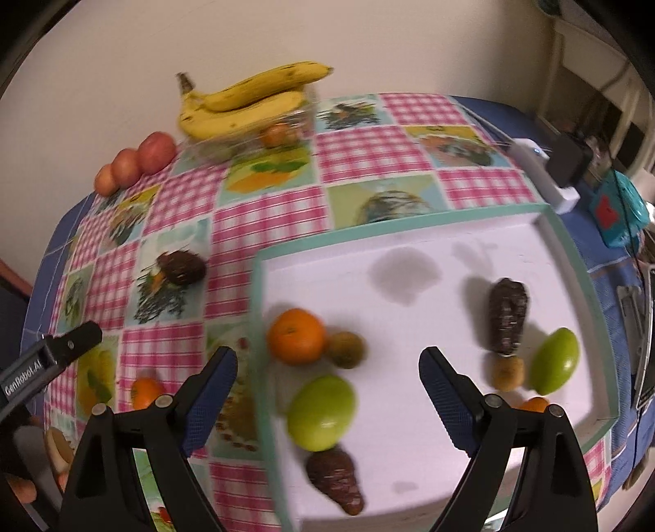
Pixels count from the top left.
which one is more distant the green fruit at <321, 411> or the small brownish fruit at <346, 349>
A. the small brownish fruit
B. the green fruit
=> A
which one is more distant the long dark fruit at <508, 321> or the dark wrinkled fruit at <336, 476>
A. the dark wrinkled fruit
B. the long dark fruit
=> B
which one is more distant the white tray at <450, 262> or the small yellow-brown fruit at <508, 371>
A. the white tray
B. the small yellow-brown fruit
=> A
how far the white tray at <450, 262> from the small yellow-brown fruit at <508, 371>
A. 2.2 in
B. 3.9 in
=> B
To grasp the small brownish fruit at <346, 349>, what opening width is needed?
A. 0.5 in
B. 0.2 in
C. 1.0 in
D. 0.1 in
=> C
